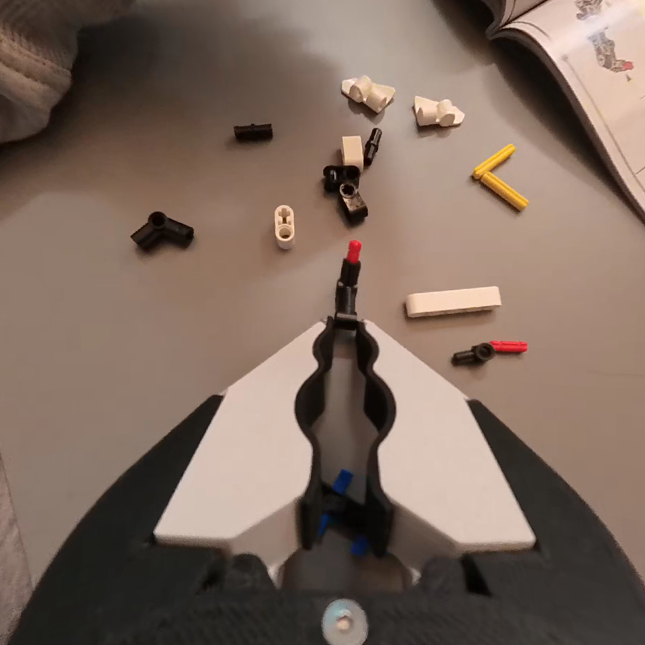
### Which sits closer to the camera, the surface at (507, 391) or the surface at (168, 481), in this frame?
The surface at (168, 481).

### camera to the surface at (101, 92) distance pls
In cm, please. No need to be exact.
18 cm.

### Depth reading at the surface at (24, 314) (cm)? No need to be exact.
16 cm.

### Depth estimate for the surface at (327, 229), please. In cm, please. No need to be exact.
17 cm.

